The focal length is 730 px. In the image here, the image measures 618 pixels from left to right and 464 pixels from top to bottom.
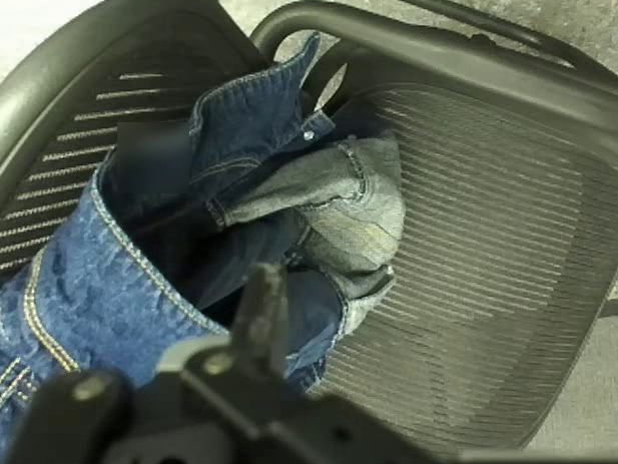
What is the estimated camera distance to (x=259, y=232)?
53.1 cm

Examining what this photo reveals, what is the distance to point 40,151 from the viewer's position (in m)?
0.325

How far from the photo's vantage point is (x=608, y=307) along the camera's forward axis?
1.393 metres

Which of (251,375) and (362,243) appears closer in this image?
(251,375)

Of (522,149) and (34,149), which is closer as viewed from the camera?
(34,149)

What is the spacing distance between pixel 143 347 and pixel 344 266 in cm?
38.2

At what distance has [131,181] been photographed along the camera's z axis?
1.201 ft

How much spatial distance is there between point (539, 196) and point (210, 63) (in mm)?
544

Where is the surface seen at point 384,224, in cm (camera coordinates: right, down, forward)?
(6.9, -0.7, 67.1)

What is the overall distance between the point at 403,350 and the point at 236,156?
530 millimetres

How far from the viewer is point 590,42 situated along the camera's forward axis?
1211mm

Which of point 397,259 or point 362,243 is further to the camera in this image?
point 397,259

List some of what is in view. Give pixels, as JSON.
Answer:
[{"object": "mesh seat", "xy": [496, 233]}]

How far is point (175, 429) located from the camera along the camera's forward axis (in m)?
0.115

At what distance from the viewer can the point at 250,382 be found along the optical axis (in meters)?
0.112

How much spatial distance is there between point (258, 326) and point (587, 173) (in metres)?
0.784

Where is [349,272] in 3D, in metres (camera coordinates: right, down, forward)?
(0.038, 0.037, 0.693)

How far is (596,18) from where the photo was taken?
119.7cm
